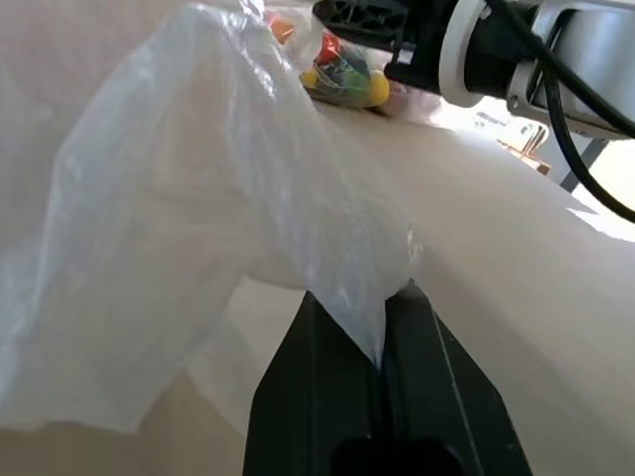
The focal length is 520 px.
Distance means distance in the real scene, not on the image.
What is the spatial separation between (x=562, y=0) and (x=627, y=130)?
0.068 metres

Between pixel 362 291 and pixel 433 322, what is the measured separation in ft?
0.034

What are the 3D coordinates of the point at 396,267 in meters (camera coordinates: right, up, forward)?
(0.011, -0.004, 0.074)

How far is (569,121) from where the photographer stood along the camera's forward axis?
244 millimetres

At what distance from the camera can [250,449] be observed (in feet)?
0.195

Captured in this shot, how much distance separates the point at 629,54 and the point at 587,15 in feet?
0.083

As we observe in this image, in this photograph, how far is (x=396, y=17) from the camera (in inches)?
10.36

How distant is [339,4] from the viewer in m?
0.277

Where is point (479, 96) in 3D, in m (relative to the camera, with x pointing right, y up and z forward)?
(0.082, 0.072, 0.267)

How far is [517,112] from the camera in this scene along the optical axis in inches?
10.02

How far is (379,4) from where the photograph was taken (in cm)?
26.6

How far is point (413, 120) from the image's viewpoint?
65.8 cm

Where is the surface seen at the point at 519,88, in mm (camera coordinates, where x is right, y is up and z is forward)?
(94, 69, 242)

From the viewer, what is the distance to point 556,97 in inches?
9.06

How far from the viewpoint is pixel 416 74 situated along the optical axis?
0.270m

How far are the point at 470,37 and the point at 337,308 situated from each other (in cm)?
21.4

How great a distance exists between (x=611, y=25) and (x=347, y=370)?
0.220 metres
